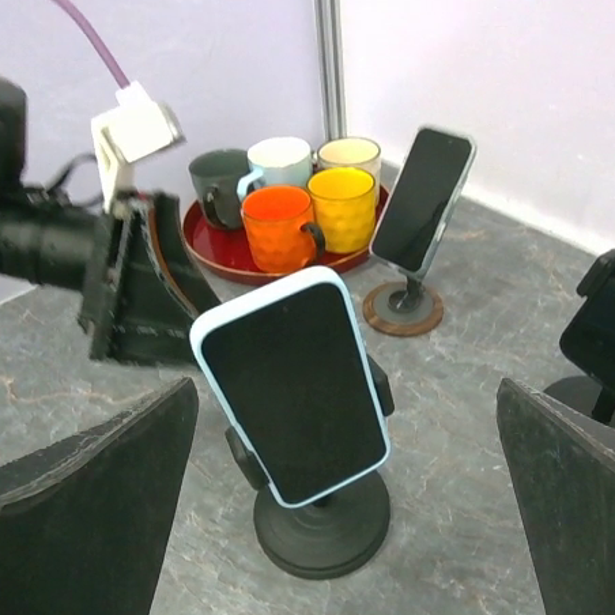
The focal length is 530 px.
Prompt: The gripper needs to line up with the black clamp-type phone stand at pixel (323,540); what side-to-side move does that take? No need to be exact.
Response: 2 centimetres left.

Prompt: How far must the end effector move forward until its tips are level with the black clamp-type phone stand at pixel (323,540)? No need to be exact.
Response: About 5 centimetres.

